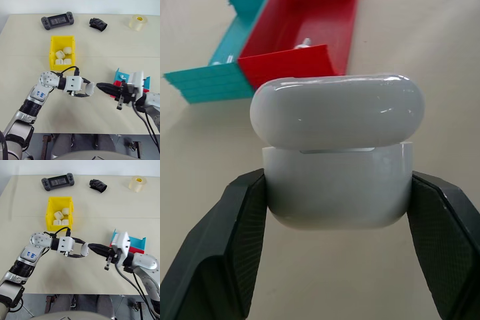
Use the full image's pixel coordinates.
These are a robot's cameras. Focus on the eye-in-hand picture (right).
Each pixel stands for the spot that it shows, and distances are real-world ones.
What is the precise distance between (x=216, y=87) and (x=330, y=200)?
21.5 centimetres

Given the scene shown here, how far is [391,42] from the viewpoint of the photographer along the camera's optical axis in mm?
247

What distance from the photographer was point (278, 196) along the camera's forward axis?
0.085m

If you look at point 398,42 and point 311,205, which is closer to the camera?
point 311,205

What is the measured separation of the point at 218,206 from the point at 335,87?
4.8 cm

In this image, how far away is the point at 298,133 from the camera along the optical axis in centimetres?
7.5

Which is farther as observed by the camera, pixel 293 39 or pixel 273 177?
pixel 293 39

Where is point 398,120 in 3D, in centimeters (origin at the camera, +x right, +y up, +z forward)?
(2.3, 1.2, 7.6)

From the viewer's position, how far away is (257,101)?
0.247 ft

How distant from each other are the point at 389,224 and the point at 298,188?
3.2 cm

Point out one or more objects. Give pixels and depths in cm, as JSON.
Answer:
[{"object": "white case", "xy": [336, 160], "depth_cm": 8.2}]

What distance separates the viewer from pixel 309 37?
274mm

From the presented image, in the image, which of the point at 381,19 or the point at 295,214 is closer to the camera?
the point at 295,214

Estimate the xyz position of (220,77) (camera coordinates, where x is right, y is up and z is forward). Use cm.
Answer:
(-9.1, 7.6, 23.8)

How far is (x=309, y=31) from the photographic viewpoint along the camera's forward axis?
0.280 metres

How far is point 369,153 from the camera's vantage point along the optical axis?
81mm

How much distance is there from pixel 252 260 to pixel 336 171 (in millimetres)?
36

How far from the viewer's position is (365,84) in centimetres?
7.8
